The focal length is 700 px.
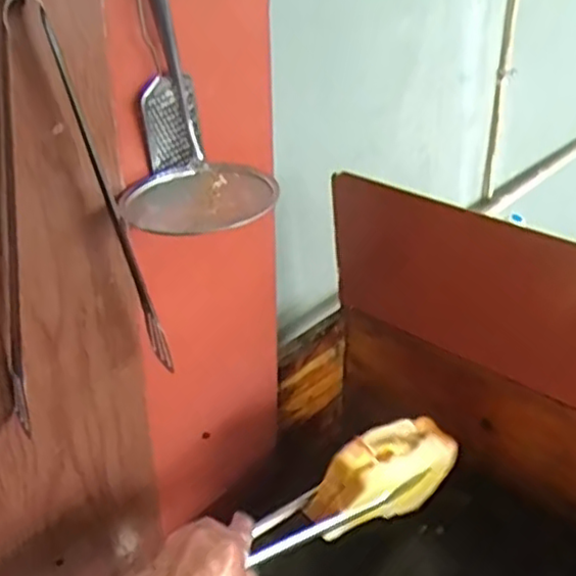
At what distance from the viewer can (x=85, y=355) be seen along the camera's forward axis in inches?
23.07

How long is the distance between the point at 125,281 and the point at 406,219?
38.3 cm

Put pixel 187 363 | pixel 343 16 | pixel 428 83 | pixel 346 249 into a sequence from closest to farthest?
pixel 187 363 < pixel 343 16 < pixel 346 249 < pixel 428 83

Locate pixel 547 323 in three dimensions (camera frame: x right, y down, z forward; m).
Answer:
(0.311, 0.042, 0.857)

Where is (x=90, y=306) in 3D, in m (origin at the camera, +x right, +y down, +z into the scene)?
(-0.160, 0.015, 0.561)

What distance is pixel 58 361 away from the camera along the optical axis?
0.563 metres

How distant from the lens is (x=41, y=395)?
0.560 meters

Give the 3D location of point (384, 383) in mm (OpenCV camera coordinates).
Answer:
(123, 122, 902)

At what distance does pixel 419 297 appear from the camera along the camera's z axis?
2.901ft

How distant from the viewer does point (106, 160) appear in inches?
20.57

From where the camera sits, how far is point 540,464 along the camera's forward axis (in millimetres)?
786

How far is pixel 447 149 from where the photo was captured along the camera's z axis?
1125mm

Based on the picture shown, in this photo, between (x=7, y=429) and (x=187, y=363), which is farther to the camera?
(x=187, y=363)

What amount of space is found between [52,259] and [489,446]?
565 mm

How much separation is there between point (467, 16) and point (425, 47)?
4.21 inches

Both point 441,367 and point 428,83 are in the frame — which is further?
point 428,83

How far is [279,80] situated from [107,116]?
0.907 ft

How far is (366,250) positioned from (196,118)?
13.93 inches

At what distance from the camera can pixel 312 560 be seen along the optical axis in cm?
81.1

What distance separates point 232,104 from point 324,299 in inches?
17.57

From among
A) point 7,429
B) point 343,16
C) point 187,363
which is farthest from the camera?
point 343,16

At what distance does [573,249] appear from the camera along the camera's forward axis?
2.680 feet
